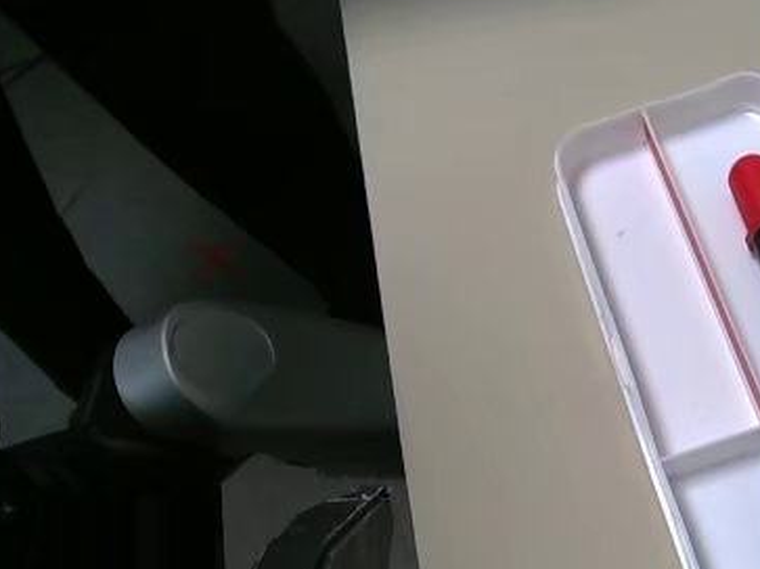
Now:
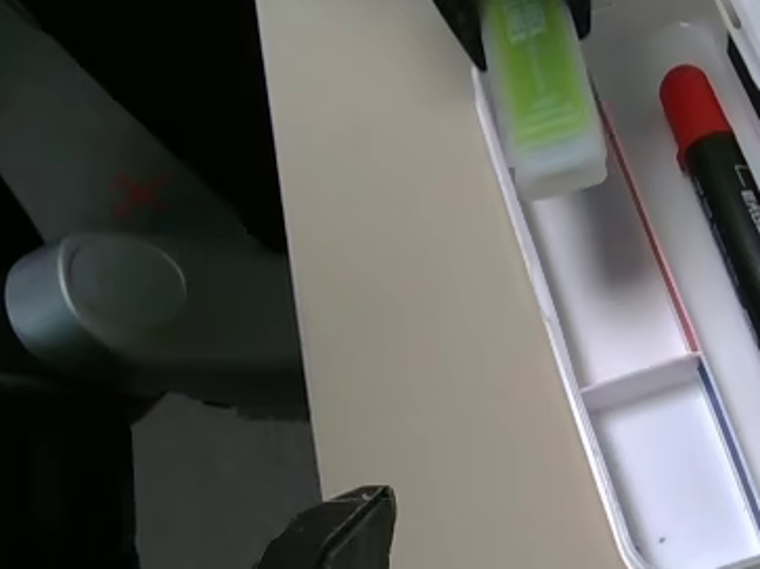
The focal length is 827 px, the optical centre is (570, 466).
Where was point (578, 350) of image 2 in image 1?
[657, 419]
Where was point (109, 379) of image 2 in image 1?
[204, 442]
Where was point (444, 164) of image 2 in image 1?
[528, 247]
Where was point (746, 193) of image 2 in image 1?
out of view
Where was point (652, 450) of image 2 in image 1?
[728, 515]
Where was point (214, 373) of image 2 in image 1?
[298, 435]
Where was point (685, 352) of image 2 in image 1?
[758, 423]
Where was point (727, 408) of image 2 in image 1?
out of view
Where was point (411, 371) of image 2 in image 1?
[499, 439]
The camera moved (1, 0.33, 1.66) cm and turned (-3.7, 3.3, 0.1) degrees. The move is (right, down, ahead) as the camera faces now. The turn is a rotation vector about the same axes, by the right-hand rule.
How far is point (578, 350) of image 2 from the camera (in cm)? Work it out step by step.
In image 1: (657, 419)
Lens distortion: small
Corrected for the turn = (657, 419) rotated by (3.7, -3.3, -0.1) degrees = (609, 365)
Disparity in x = 609 - 578 = 31 px
Pixels from centre = 609 - 570 = 39 px
Depth = (focal length · move right - pixels from centre · move ahead) / disparity = (827 · 1 - 39 · 1.66) / 31 = (827 - 64.74) / 31 = 762.26 / 31 = 24.6 cm
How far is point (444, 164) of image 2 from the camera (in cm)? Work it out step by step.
In image 1: (528, 247)
Lens distortion: small
Corrected for the turn = (528, 247) rotated by (3.7, -3.3, -0.1) degrees = (478, 188)
Disparity in x = 478 - 444 = 34 px
Pixels from centre = 478 - 570 = -92 px
Depth = (focal length · move right - pixels from centre · move ahead) / disparity = (827 · 1 - (-92) · 1.66) / 34 = (827 - (-152.72)) / 34 = 979.72 / 34 = 28.8 cm
